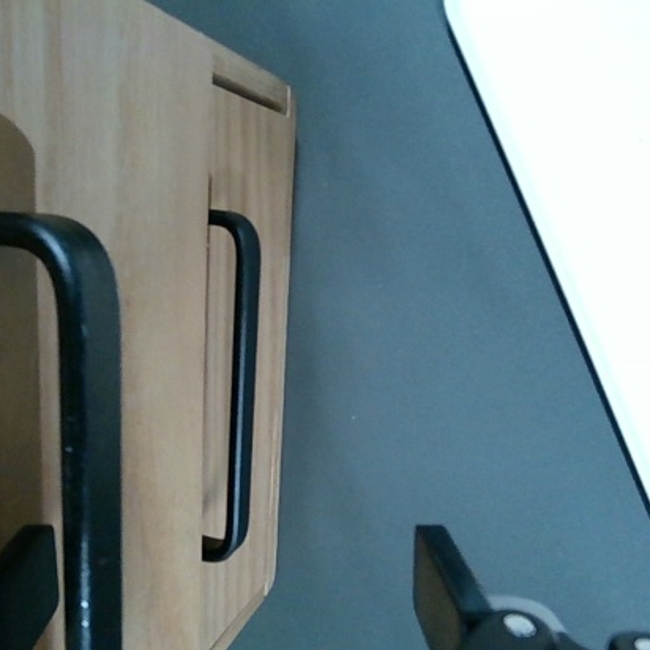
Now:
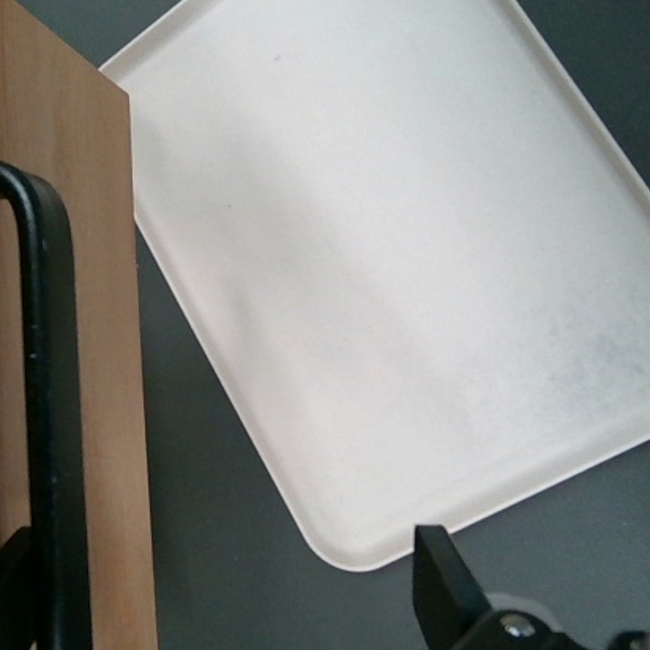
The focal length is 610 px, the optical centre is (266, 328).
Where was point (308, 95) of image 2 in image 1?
out of view
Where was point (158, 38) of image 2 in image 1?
out of view
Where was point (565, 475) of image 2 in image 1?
out of view
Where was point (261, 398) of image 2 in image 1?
[638, 388]
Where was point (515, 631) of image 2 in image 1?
on the gripper
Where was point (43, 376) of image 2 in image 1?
moved
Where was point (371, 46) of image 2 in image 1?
out of view
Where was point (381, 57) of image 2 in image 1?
out of view
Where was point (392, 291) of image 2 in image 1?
out of view
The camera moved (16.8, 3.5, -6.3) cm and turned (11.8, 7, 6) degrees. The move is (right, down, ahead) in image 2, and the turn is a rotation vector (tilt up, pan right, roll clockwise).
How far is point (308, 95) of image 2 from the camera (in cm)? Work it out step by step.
Match in image 1: out of view, so can't triangulate
Depth ≈ 39.0 cm
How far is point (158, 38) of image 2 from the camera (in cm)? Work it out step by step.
Match in image 1: out of view, so can't triangulate
Depth ≈ 42.0 cm
